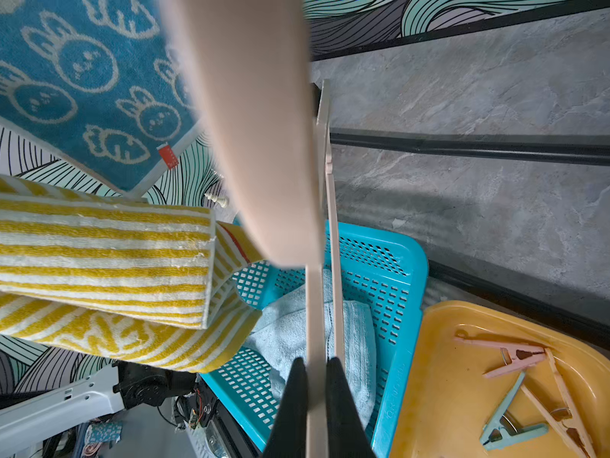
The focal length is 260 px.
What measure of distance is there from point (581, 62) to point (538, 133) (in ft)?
0.303

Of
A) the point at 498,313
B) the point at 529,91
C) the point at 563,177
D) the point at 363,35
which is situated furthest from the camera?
the point at 363,35

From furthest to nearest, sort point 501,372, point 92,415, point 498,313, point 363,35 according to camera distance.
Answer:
point 363,35, point 92,415, point 501,372, point 498,313

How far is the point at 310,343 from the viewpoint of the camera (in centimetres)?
8.9

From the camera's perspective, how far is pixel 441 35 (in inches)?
17.68

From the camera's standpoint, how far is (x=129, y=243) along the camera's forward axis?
0.424ft

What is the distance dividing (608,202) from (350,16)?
525 mm

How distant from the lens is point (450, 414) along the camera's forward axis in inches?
10.88

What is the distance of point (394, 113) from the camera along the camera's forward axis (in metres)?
0.447

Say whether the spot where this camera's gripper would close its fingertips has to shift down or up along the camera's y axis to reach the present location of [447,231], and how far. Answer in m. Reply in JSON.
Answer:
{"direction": "up", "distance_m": 0.047}

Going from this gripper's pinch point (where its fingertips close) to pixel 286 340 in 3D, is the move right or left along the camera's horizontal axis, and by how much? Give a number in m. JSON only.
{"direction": "left", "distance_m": 0.028}

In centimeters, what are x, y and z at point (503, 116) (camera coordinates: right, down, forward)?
(26.5, -13.9, 33.4)

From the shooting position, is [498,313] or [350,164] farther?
[350,164]

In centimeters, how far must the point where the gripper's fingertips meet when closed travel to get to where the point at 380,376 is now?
28.9

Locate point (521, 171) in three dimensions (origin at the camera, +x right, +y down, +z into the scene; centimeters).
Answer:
(26.3, -6.5, 30.3)

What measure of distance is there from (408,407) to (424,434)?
0.094 feet

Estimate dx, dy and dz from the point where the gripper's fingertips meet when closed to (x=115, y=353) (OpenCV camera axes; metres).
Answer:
(-0.104, 0.012, 0.045)

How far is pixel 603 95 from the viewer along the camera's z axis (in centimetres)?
27.5

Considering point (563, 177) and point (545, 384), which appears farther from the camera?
point (563, 177)

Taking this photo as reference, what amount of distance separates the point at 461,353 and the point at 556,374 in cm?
7.8

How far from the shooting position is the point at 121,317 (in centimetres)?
13.9

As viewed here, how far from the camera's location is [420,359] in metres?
0.298

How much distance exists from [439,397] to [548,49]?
43.0 cm

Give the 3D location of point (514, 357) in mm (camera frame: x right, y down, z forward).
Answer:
(208, 119, 250)

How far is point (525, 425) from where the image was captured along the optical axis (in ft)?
0.780

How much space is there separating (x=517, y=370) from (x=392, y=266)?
15.3cm
